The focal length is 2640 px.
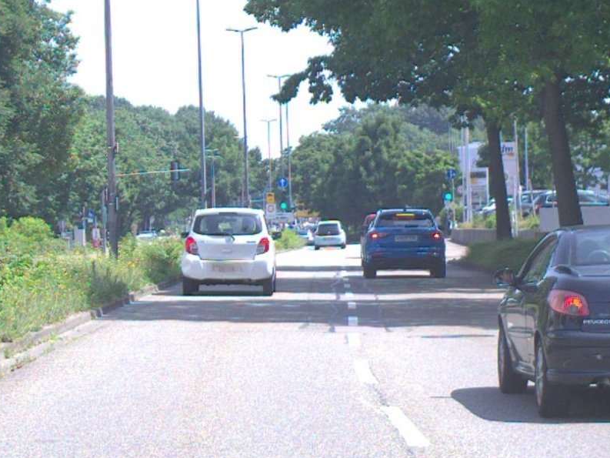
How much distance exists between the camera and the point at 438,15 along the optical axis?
50592 millimetres

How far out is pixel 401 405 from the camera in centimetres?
2060

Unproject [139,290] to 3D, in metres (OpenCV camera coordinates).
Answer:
(-2.61, 0.97, 41.47)

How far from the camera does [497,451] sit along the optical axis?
657 inches

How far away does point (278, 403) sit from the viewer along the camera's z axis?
67.7 feet

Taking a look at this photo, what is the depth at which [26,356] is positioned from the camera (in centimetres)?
2606

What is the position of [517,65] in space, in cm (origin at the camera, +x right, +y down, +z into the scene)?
(423, -325, 5298)

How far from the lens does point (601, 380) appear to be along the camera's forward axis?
58.0ft

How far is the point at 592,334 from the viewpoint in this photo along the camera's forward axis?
58.1 ft

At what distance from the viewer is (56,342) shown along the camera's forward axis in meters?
28.6

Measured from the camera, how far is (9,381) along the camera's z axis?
2270 cm

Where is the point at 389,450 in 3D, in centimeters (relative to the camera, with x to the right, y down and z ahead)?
(54, 139, 1673)
